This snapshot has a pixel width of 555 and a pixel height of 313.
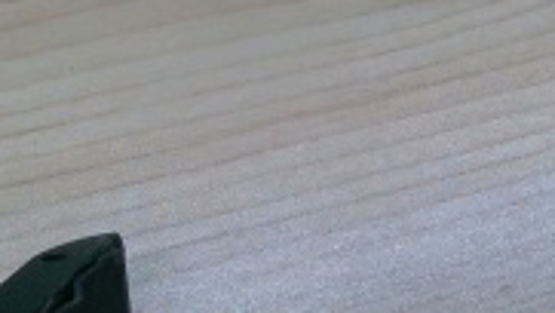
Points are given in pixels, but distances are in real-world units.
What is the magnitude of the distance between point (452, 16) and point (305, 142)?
4.4 centimetres

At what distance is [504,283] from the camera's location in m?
0.106

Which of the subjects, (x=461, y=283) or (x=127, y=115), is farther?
(x=127, y=115)

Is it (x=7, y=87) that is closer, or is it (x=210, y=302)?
(x=210, y=302)

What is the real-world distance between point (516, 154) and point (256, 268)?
5.2 cm

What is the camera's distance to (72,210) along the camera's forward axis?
12.0cm

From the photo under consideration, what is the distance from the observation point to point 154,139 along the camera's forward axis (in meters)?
0.127

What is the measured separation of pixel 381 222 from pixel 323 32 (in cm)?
4.6

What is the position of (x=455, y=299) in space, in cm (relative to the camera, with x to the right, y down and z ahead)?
(2.9, 2.3, 10.5)

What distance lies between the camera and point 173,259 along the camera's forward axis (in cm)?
11.3

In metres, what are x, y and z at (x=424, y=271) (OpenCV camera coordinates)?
(0.025, 0.019, 0.108)

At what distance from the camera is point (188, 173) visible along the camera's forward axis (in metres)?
0.122

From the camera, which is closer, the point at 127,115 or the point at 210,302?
the point at 210,302

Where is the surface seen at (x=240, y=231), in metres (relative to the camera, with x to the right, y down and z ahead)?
(-0.006, 0.013, 0.115)

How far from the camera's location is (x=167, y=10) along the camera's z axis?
0.146m

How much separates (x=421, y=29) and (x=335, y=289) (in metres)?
0.061

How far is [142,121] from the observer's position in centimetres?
13.0

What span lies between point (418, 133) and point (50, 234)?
0.068m

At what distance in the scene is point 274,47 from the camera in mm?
138

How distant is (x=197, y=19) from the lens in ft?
0.472

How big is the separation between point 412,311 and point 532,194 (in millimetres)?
32
